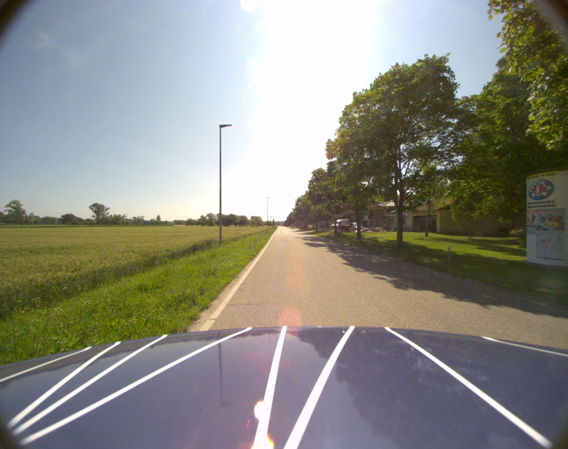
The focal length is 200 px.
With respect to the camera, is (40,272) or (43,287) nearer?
(43,287)

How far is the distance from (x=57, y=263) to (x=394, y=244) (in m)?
18.5

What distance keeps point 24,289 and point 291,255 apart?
353 inches

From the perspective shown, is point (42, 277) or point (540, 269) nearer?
point (42, 277)

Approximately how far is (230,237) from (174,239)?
18.1 feet

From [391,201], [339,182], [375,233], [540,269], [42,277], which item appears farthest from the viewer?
[375,233]

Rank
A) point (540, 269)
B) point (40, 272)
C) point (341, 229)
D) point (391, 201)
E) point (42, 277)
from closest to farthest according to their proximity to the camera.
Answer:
point (42, 277) → point (40, 272) → point (540, 269) → point (391, 201) → point (341, 229)

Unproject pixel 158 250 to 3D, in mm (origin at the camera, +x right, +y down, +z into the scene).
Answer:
(-5928, 1106, 9314)

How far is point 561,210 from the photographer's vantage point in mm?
6332

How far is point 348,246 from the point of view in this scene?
16180 mm

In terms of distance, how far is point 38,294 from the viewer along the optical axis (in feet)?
12.3

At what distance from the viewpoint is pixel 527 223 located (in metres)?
7.13

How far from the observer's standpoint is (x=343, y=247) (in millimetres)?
14695

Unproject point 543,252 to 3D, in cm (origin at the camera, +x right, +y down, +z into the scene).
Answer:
(858, 84, 662)

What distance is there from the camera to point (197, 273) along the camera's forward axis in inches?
247

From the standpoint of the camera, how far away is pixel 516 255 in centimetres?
1059

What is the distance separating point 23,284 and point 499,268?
14173 mm

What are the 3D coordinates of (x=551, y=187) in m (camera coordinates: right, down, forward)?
(8.62, -1.26, 6.46)

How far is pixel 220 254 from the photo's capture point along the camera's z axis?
1059 centimetres

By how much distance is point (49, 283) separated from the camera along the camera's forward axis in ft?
13.6

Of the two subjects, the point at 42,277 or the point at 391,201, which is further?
the point at 391,201

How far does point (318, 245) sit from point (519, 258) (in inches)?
425

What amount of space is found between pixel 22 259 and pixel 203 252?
656 cm
